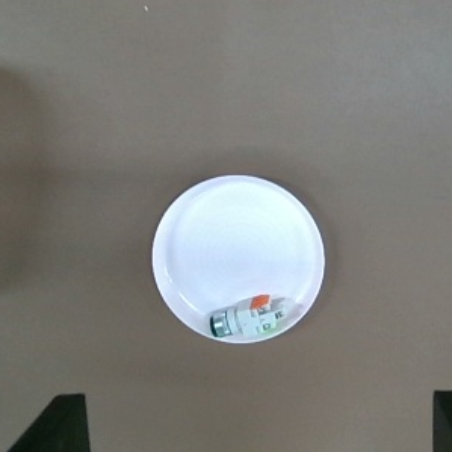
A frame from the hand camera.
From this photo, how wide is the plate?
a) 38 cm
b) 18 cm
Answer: b
